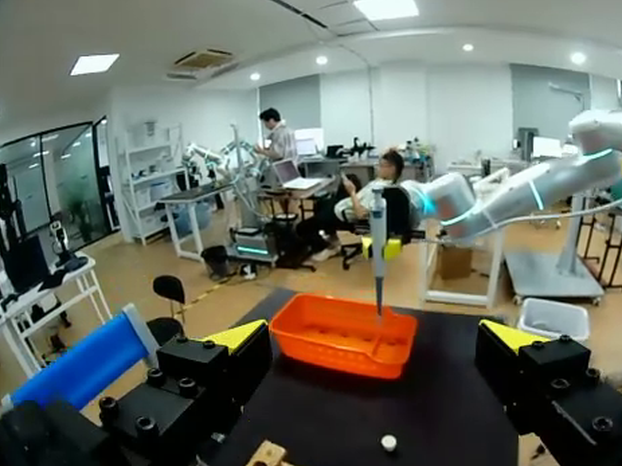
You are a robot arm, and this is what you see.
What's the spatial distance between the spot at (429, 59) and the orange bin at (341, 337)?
5.09 m
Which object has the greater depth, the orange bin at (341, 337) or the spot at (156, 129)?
the spot at (156, 129)
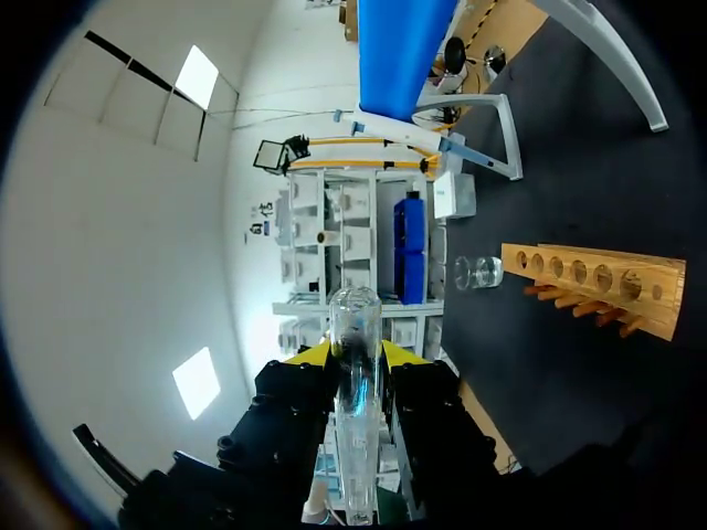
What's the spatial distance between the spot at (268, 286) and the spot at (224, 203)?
1.12 m
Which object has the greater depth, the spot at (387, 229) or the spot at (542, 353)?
the spot at (387, 229)
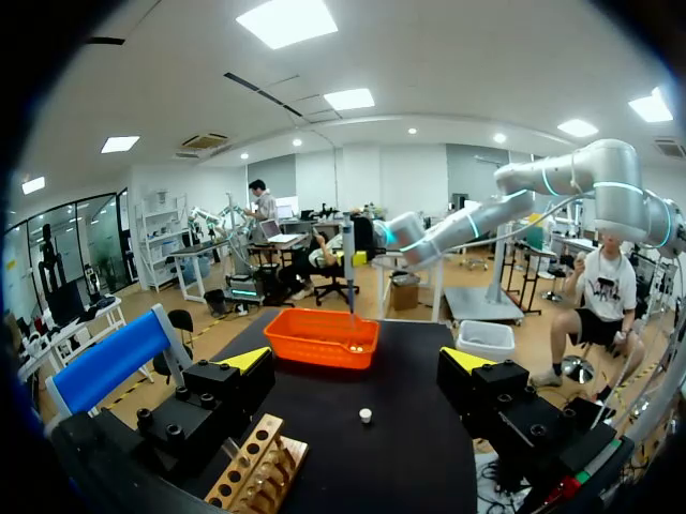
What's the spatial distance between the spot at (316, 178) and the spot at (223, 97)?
3.54 m
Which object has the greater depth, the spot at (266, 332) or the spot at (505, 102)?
the spot at (505, 102)
